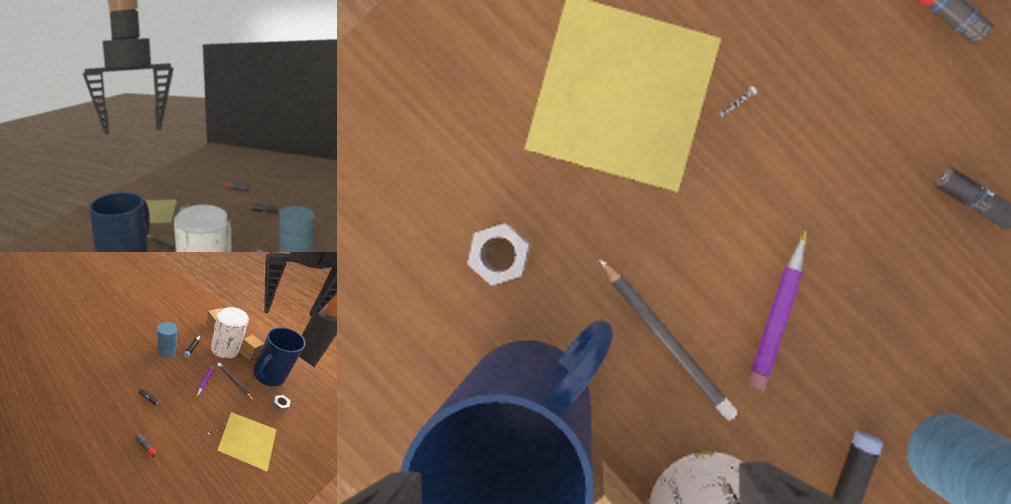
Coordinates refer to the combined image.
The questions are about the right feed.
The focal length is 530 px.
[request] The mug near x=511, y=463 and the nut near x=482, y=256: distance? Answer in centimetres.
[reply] Approximately 12.7 cm.
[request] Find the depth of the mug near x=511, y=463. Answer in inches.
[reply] About 12.1 in.
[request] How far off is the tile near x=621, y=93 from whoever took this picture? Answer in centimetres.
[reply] Close to 31.8 cm.
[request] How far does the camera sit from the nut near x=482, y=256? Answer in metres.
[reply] About 0.296 m.
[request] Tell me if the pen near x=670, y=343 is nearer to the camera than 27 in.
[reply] yes
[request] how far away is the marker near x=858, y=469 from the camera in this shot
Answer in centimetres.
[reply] Depth: 33.6 cm.
